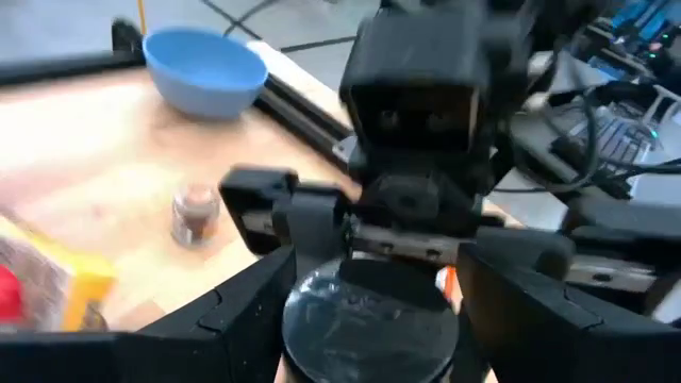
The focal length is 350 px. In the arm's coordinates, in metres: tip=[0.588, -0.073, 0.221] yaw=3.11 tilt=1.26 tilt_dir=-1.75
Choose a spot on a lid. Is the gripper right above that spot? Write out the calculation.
Lid: pixel (366, 318)
Where the gripper would land: below the image
Offset right in the image ≈ -0.006 m
Offset up in the image ≈ -0.026 m (measured in the arm's xy plane; from this camera angle, the point appears above the landing spot)
Image right, in the arm's axes = (cos(yaw), sin(yaw)) = (cos(3.11), sin(3.11)) = (-1.000, 0.032)
Image up, in the arm's axes = (-sin(yaw), cos(yaw)) = (-0.032, -1.000)
Move = offset right × image right + offset up × image up = -0.006 × (-1.000, 0.032) + (-0.026) × (-0.032, -1.000) = (0.007, 0.026) m
Target = tip + move = (0.588, -0.073) + (0.007, 0.026) = (0.595, -0.047) m
Length of the move = √(0.007² + 0.026²) = 0.027 m
Lined up (within 0.02 m)? 0.027 ≥ 0.02, so no
